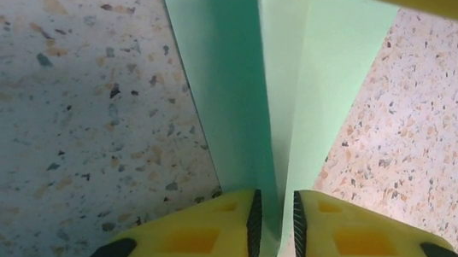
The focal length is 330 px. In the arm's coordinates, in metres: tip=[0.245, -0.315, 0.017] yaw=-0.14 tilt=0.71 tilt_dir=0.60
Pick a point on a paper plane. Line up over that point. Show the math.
Paper plane: pixel (316, 66)
Spot straight below the gripper: (264, 197)
Error right in the image ≈ 0.019 m
Error up in the image ≈ 0.040 m
Image right, in the arm's axes = (cos(yaw), sin(yaw)) = (cos(-0.14), sin(-0.14)) = (0.990, -0.140)
Image up, in the arm's axes = (-sin(yaw), cos(yaw)) = (0.140, 0.990)
Move = error right · image right + error up · image up = 0.019 · (0.990, -0.140) + 0.040 · (0.140, 0.990) = (0.024, 0.037) m
Target = tip + move = (0.245, -0.315) + (0.024, 0.037) = (0.269, -0.278) m
Length of the move = √(0.024² + 0.037²) = 0.044 m
Lined up to begin with (within 0.02 m)? 0.044 ≥ 0.02, so no
